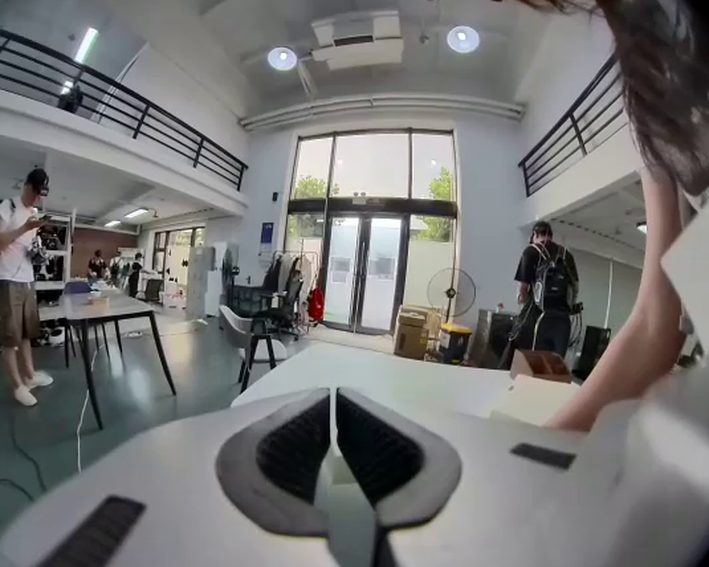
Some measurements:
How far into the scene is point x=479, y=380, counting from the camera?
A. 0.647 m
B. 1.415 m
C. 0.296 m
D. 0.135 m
A
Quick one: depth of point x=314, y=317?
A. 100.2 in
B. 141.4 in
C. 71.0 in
B
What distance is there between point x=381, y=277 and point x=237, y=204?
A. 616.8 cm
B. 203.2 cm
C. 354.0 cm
C
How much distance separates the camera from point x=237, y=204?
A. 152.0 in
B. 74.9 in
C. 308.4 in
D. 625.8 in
A
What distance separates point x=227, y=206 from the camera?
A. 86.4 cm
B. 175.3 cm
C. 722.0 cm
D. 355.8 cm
D
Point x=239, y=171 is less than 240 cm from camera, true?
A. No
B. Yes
A
